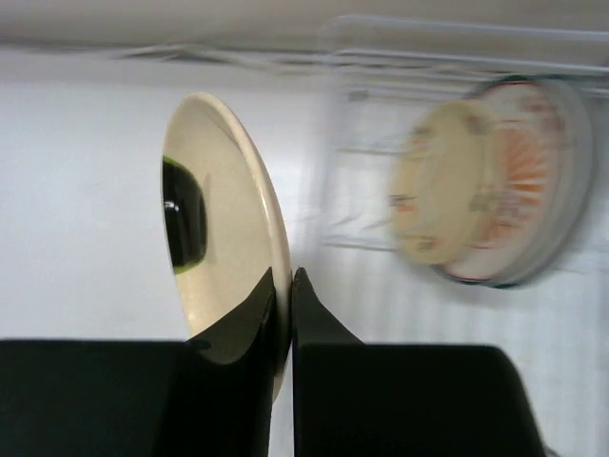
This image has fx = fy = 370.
1. Estimate the distance from the camera to the big white plate @ 533,162. Give it in centimetres.
29.6
2. Check which of the spot at pixel 84,22 and the spot at pixel 528,227 is farther from the camera.
spot at pixel 84,22
3. Could you estimate how far the spot at pixel 347,198 is from the camera (centimetres)?
42.7
4. Tell me how far into the scene the spot at pixel 59,147 sits, measured from the camera. Give it in centimetres.
46.9
